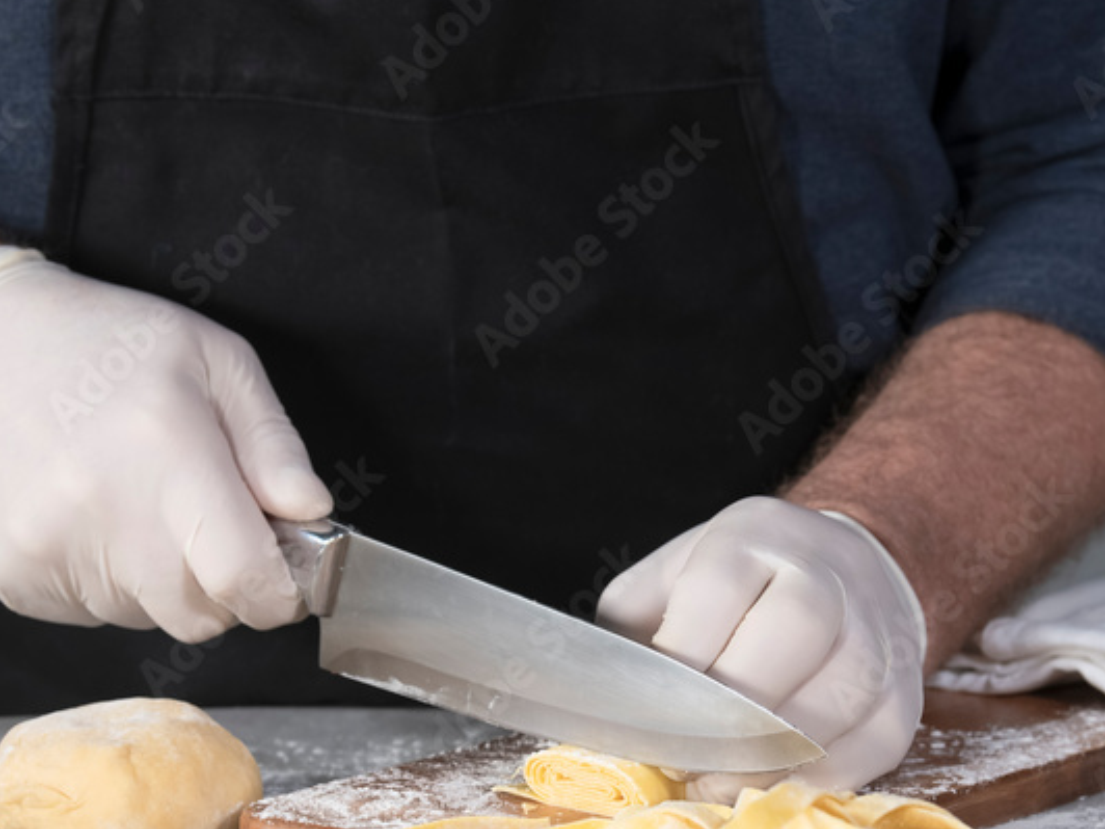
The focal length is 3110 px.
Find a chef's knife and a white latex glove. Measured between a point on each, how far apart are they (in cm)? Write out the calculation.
Chef's knife: pixel (522, 661), depth: about 104.8 cm
White latex glove: pixel (100, 451), depth: about 108.2 cm
Difference across the image: about 16.6 cm
Depth difference = 108.2 - 104.8 = 3.4 cm
Distance = sqrt(difference across the image^2 + depth difference^2) = sqrt(16.6^2 + 3.4^2) = 16.9 cm
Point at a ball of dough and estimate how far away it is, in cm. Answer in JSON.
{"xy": [121, 778], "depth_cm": 103.4}
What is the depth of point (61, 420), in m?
1.087
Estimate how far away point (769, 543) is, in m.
1.088
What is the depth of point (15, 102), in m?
1.230
